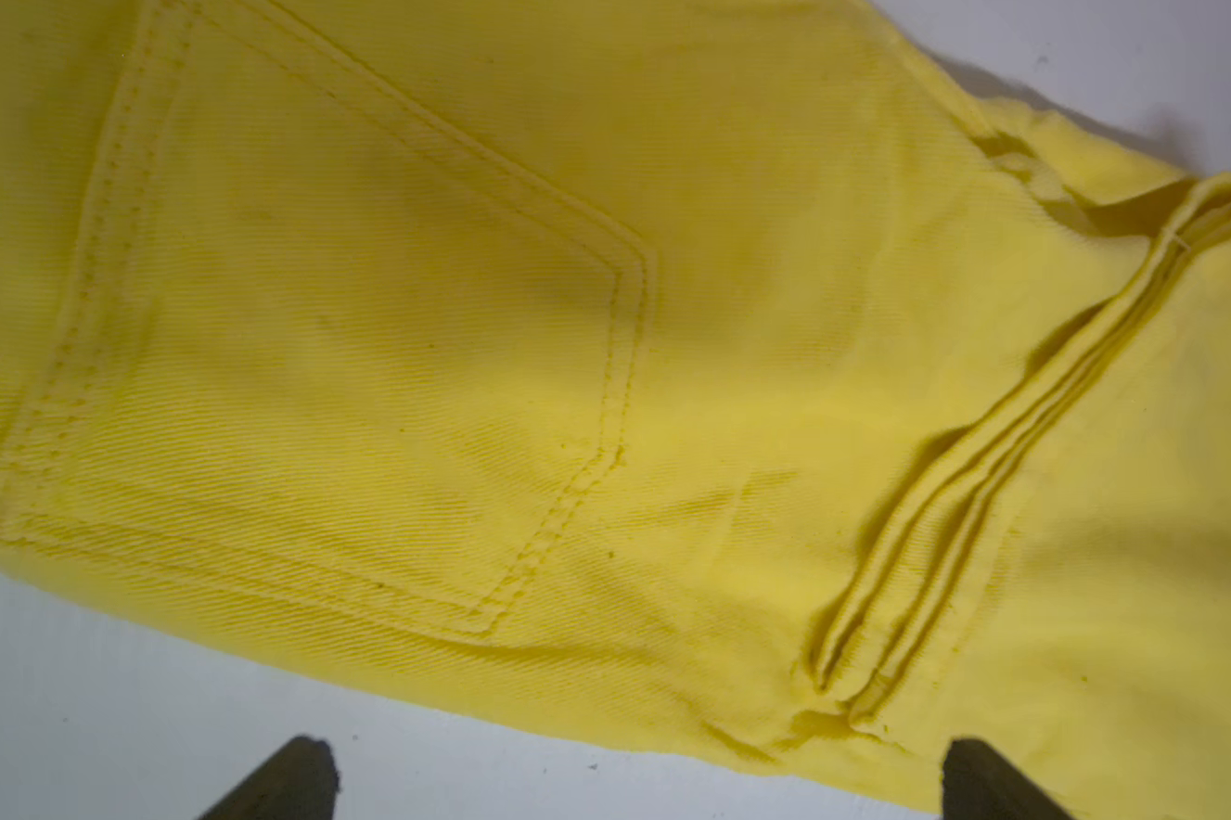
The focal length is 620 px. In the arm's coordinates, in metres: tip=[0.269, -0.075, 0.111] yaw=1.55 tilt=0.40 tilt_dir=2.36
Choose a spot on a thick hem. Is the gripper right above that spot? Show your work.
Thick hem: at (1005, 461)
Where the gripper would land: (544, 546)
Gap right in the image: about 0.154 m
Gap up in the image: about 0.016 m
Image right, in the arm's axes = (cos(yaw), sin(yaw)) = (cos(1.55), sin(1.55)) = (0.021, 1.000)
Image up, in the arm's axes = (-sin(yaw), cos(yaw)) = (-1.000, 0.021)
Move = gap right * image right + gap up * image up = 0.154 * (0.021, 1.000) + 0.016 * (-1.000, 0.021) = (-0.013, 0.154) m
New position = tip + move = (0.269, -0.075) + (-0.013, 0.154) = (0.256, 0.079) m
Distance to move = sqrt((-0.013)^2 + 0.154^2) = 0.155 m
Lined up (within 0.02 m)? 0.155 >= 0.02, so no
